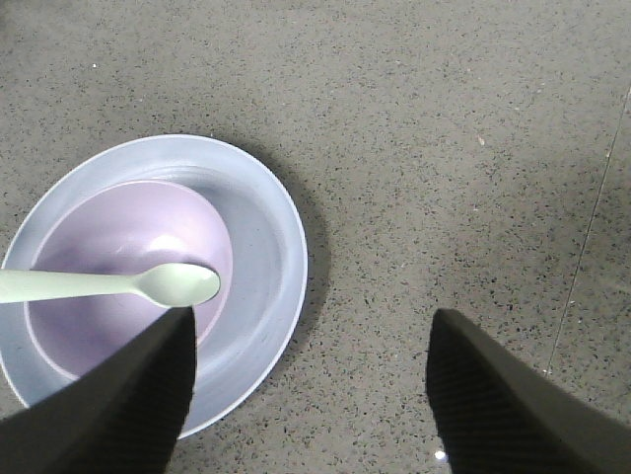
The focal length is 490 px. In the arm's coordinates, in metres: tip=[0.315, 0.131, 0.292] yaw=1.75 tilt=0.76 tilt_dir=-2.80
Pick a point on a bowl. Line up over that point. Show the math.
Bowl: at (136, 226)
Going straight down, the gripper lands at: (356, 390)
Gap right in the picture: about -0.158 m
Gap up in the picture: about 0.111 m
Picture right, in the arm's axes = (cos(yaw), sin(yaw)) = (cos(1.75), sin(1.75)) = (-0.178, 0.984)
Picture up, in the arm's axes = (-sin(yaw), cos(yaw)) = (-0.984, -0.178)
Move = gap right * picture right + gap up * picture up = -0.158 * (-0.178, 0.984) + 0.111 * (-0.984, -0.178) = (-0.081, -0.175) m
Goal = tip + move = (0.315, 0.131) + (-0.081, -0.175) = (0.234, -0.044) m
Distance to move = sqrt((-0.081)^2 + (-0.175)^2) = 0.193 m
Lined up before the move (within 0.02 m)? 0.193 >= 0.02, so no
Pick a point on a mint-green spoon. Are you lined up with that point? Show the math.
Mint-green spoon: at (172, 285)
Going straight down, the gripper lands at: (356, 390)
Gap right in the picture: about -0.125 m
Gap up in the picture: about 0.065 m
Picture right, in the arm's axes = (cos(yaw), sin(yaw)) = (cos(1.75), sin(1.75)) = (-0.178, 0.984)
Picture up, in the arm's axes = (-sin(yaw), cos(yaw)) = (-0.984, -0.178)
Move = gap right * picture right + gap up * picture up = -0.125 * (-0.178, 0.984) + 0.065 * (-0.984, -0.178) = (-0.042, -0.135) m
Goal = tip + move = (0.315, 0.131) + (-0.042, -0.135) = (0.273, -0.004) m
Distance to move = sqrt((-0.042)^2 + (-0.135)^2) = 0.141 m
Lined up (within 0.02 m)? 0.141 >= 0.02, so no
